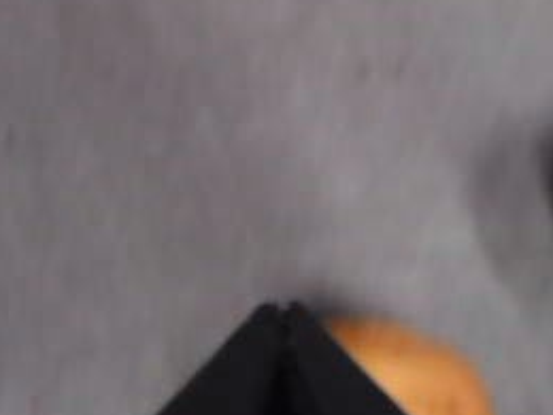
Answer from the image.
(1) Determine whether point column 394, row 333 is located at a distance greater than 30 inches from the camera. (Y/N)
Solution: N.
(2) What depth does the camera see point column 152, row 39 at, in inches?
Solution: 18.0
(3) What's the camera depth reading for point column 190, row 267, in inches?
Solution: 16.7
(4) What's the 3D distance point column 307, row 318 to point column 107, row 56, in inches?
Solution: 13.3
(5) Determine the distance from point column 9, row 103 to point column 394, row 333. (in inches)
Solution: 7.5
